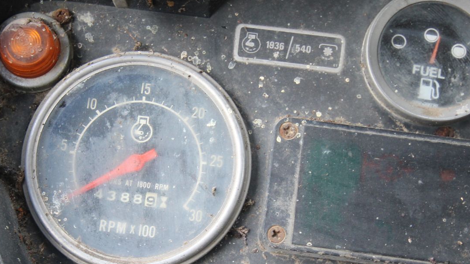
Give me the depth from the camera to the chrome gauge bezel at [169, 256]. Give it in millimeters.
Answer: Its depth is about 304 mm.
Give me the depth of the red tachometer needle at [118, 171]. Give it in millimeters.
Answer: Its depth is about 310 mm.
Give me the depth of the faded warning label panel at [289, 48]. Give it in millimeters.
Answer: Its depth is about 319 mm.
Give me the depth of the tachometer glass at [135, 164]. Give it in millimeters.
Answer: Its depth is about 309 mm.
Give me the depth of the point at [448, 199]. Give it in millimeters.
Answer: Its depth is about 288 mm.
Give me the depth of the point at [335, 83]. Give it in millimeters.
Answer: Its depth is about 317 mm.
